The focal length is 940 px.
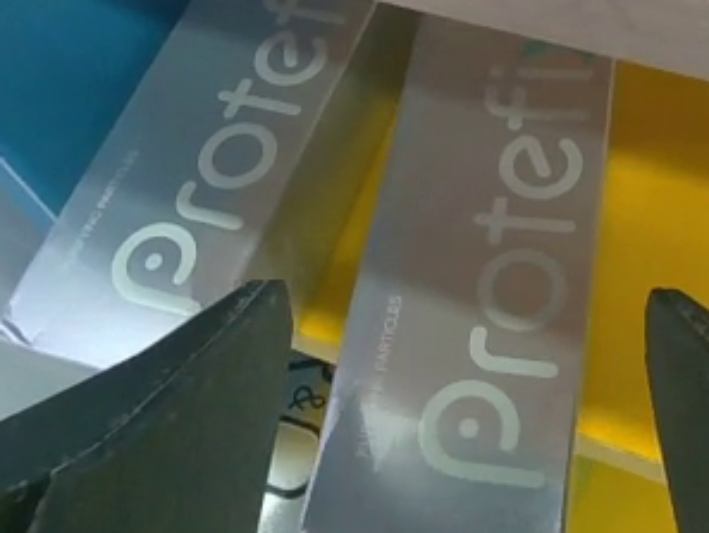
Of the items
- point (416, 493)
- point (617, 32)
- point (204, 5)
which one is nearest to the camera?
point (617, 32)

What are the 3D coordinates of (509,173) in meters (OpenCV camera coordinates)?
(0.030, -0.018, 0.178)

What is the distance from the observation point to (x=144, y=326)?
0.592 feet

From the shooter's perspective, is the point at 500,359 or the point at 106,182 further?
the point at 106,182

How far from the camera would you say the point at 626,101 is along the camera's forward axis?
8.77 inches

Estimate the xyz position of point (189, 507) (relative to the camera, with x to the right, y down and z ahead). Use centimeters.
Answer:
(-1.7, 2.6, 10.6)

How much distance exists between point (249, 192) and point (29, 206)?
6.2 cm

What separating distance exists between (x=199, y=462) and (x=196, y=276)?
0.258 ft

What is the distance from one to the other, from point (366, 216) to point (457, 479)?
8.4 centimetres

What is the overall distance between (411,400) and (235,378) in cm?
4.7

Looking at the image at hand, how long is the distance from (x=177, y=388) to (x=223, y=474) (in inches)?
0.77

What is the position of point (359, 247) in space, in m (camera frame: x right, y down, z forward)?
(0.002, -0.005, 0.219)

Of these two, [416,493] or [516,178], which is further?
[516,178]

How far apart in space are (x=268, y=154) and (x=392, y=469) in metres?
0.07

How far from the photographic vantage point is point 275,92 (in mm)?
200

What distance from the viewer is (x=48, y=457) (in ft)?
0.28

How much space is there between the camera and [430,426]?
158mm

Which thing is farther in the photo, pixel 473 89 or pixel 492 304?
pixel 473 89

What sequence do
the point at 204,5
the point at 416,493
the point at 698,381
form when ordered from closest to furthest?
the point at 698,381, the point at 416,493, the point at 204,5

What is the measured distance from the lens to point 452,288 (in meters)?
0.17

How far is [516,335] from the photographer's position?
16.2 centimetres

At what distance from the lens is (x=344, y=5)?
208 mm

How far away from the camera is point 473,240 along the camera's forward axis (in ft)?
0.57
